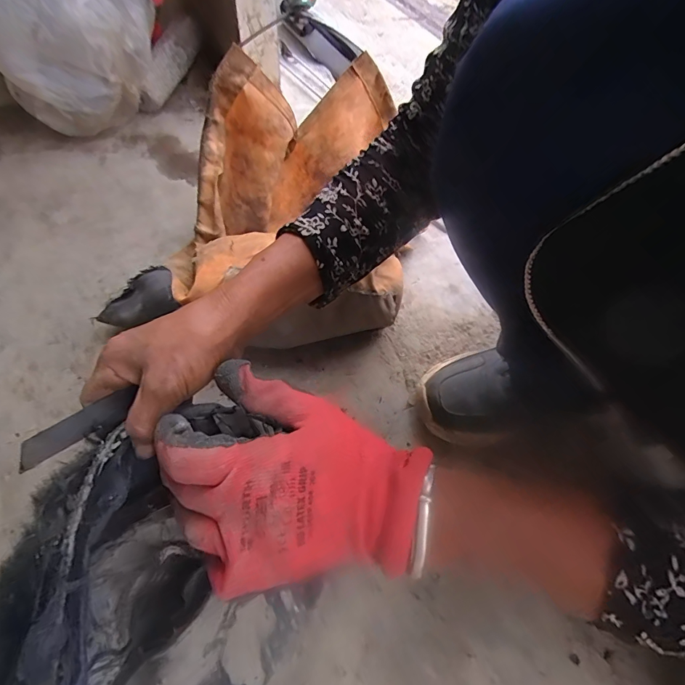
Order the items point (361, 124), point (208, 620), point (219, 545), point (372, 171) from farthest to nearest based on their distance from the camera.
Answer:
point (361, 124) > point (372, 171) > point (208, 620) > point (219, 545)

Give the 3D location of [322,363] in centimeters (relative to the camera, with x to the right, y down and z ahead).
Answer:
(-2.5, 2.5, 51.4)

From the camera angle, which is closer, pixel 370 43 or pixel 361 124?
pixel 361 124

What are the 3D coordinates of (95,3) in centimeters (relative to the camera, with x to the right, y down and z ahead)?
(-37.4, -51.5, 58.5)

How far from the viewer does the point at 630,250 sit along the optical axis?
0.24 meters

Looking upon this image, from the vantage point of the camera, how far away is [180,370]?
0.26 metres

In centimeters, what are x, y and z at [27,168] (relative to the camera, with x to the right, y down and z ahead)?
(-52.6, -29.2, 65.4)

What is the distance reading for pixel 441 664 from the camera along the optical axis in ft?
1.20

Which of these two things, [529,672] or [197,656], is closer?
[197,656]

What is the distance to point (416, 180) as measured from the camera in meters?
0.32

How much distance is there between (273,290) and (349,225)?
0.08 meters

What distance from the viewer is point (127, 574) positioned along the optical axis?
0.29m

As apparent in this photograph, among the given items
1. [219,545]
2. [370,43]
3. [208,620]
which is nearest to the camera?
[219,545]

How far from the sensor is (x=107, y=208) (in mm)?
616

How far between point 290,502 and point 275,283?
6.02 inches

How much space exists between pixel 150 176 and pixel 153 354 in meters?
0.55

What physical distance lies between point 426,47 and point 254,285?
1504 mm

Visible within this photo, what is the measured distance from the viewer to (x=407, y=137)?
0.32 meters

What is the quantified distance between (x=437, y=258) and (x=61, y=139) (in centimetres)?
69.1

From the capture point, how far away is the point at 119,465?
0.26 m

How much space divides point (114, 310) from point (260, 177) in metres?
0.26

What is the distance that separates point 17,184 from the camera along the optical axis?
0.63 metres

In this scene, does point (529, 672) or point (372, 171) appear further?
point (529, 672)
